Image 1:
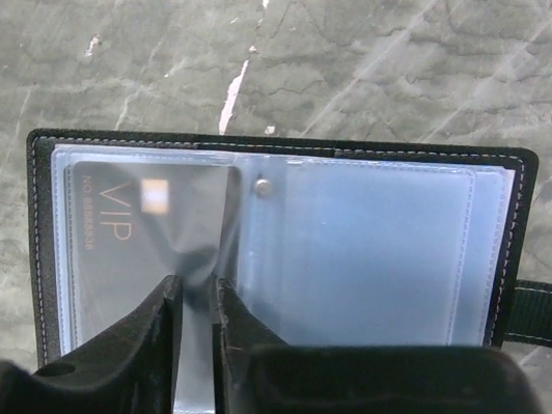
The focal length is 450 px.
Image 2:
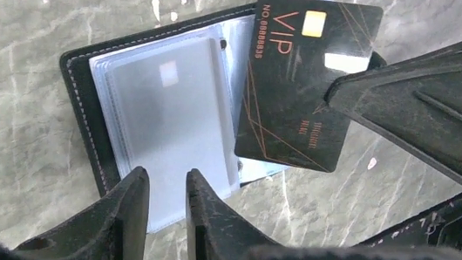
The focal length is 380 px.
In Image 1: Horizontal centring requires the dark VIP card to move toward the right.
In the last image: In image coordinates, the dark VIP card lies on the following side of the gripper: right.
